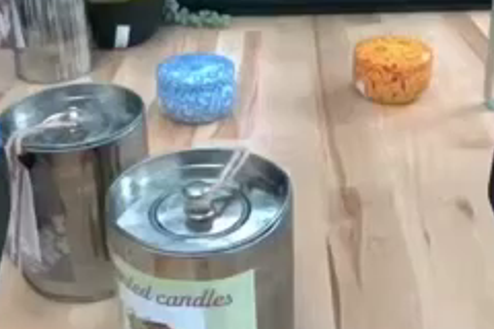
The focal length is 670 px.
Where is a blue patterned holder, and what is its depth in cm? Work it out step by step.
Location: (196, 75)
Edge pixels: (159, 89), (235, 89)
Span in the image = 235 − 159 = 76 px
Real span ≈ 5.8 cm
Distance from the camera = focal length × real span / span in the image = 670 × 5.8 / 76 = 51.1 cm
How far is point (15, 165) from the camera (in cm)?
31.7
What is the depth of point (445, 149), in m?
0.460
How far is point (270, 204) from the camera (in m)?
0.261
